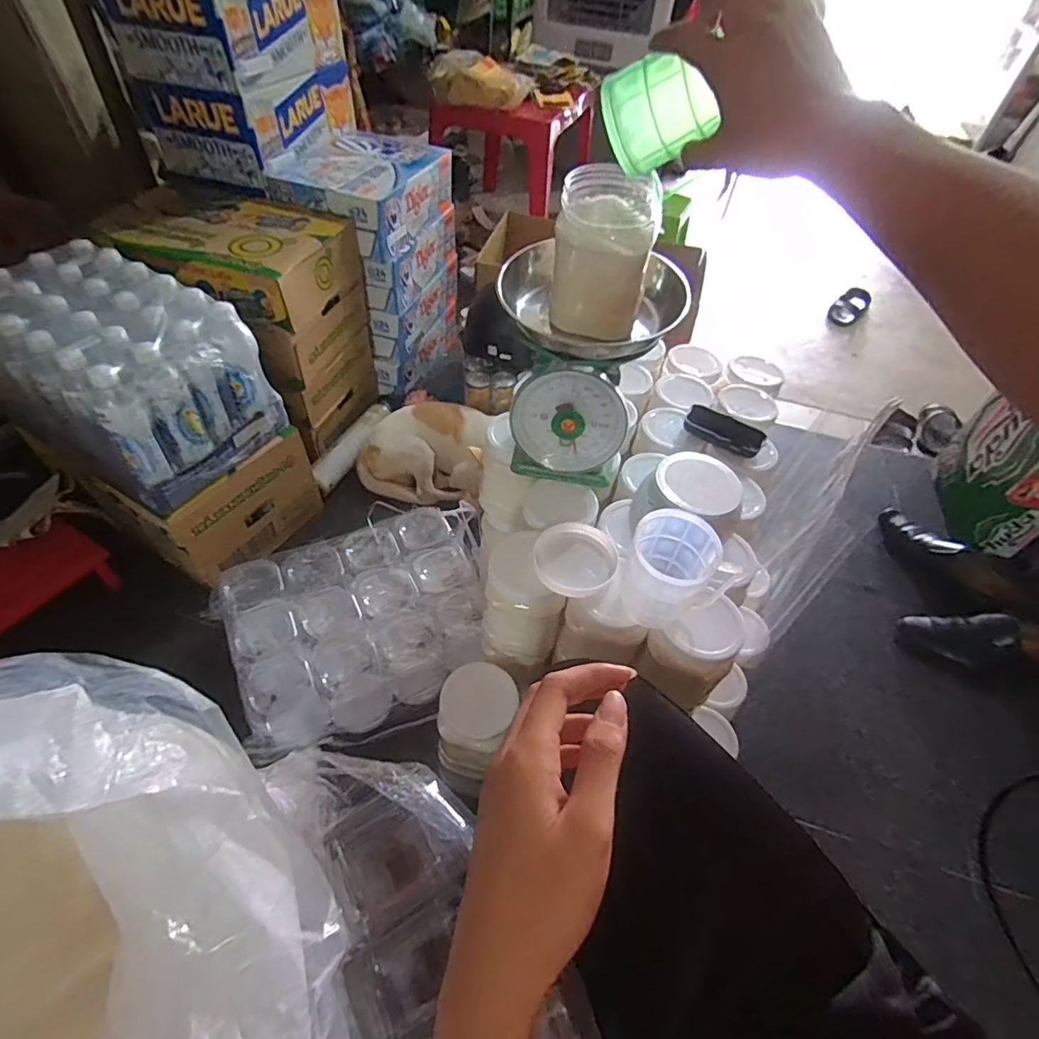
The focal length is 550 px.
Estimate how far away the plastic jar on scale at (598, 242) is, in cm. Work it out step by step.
Endpoints: (619, 166), (584, 339)
Physical span ≈ 17.6 cm
Span in the image = sqrt((619 - 584)^2 + (339 - 166)^2) = 177 px
Distance from the camera = focal length * physical span / span in the image = 550 * 17.6 / 177 = 54.7 cm
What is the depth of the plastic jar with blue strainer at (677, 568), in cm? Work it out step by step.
Endpoints: (661, 508), (661, 626)
Physical span ≈ 11.8 cm
Span in the image = 626 - 508 = 118 px
Distance from the camera = focal length * physical span / span in the image = 550 * 11.8 / 118 = 55.0 cm
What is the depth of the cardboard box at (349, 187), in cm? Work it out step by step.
Endpoints: (266, 193), (451, 193)
Physical span ≈ 40.4 cm
Span in the image = 451 - 266 = 185 px
Distance from the camera = focal length * physical span / span in the image = 550 * 40.4 / 185 = 120.1 cm
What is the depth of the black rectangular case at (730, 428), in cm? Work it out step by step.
Endpoints: (686, 415), (760, 450)
Physical span ≈ 11.0 cm
Span in the image = sqrt((760 - 686)^2 + (450 - 415)^2) = 82 px
Distance from the camera = focal length * physical span / span in the image = 550 * 11.0 / 82 = 73.8 cm
